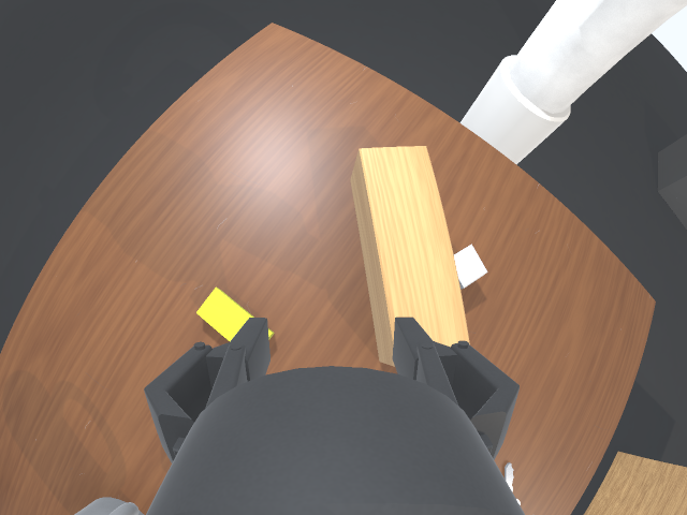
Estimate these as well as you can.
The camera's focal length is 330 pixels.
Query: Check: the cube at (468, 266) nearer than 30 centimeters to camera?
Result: Yes
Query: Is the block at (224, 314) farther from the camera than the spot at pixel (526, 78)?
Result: No
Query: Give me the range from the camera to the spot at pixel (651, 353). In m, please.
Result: Around 0.997 meters
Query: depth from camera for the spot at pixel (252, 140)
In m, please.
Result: Around 0.238 meters
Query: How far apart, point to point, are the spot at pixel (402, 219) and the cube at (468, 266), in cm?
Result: Around 6.1 centimeters
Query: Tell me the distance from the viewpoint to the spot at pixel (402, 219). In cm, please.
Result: Around 18.5 centimeters
